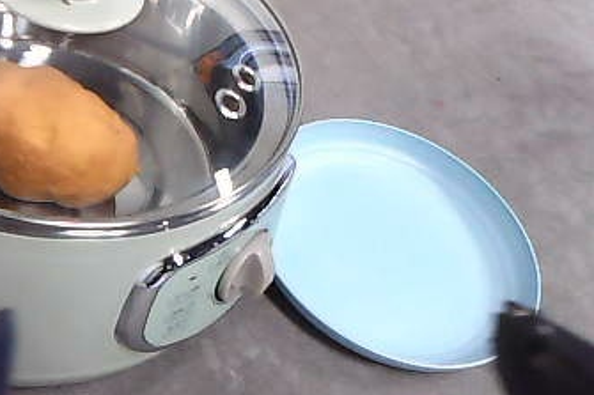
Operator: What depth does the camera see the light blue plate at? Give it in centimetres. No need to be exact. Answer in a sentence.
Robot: The light blue plate appears at a camera distance of 53 cm.
